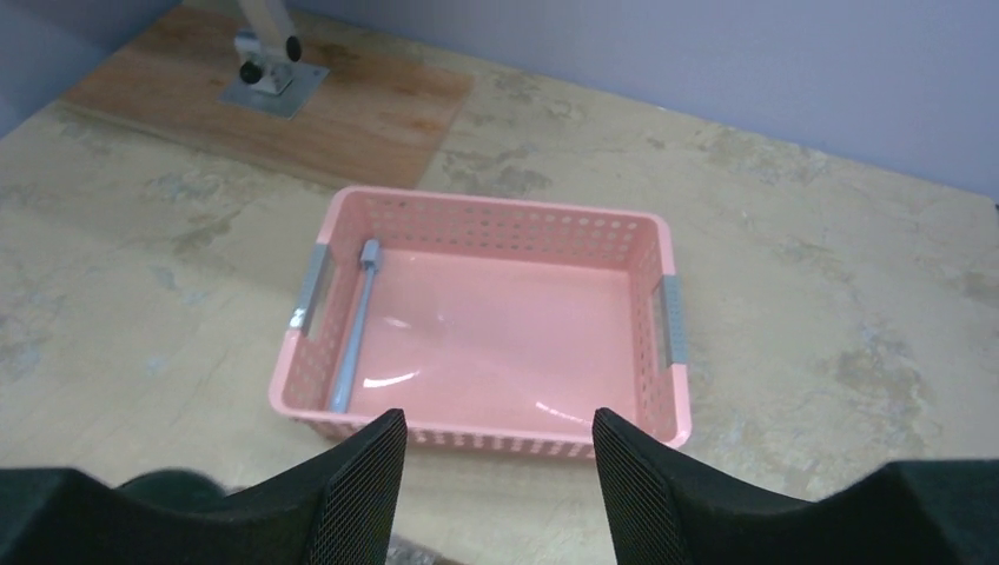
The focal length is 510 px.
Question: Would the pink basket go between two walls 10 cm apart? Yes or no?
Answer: no

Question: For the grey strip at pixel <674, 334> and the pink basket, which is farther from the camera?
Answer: the pink basket

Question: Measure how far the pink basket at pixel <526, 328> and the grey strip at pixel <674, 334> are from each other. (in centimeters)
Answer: about 14 cm

